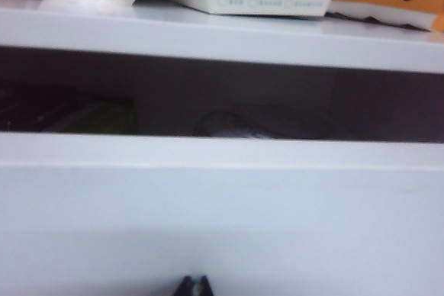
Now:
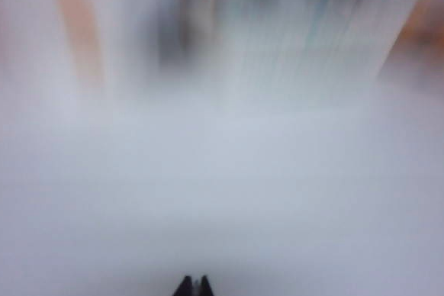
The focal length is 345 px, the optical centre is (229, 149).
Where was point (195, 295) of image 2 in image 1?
on the gripper
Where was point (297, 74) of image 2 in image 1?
out of view
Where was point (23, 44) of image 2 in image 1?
out of view
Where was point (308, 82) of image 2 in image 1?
[279, 3]
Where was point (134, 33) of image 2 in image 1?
out of view
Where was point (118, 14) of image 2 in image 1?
out of view
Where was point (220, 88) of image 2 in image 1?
[210, 3]
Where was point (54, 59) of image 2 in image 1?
out of view
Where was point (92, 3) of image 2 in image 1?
out of view
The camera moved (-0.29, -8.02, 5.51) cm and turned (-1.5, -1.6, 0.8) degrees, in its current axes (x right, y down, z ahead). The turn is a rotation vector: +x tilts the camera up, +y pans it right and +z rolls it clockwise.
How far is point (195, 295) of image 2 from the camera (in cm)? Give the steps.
Same point in image 1: it moves with the camera, so can't triangulate
Depth by eye ≈ 9.3 cm
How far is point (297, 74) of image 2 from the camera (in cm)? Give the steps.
Same point in image 1: out of view, so can't triangulate
Depth by eye ≈ 20.6 cm
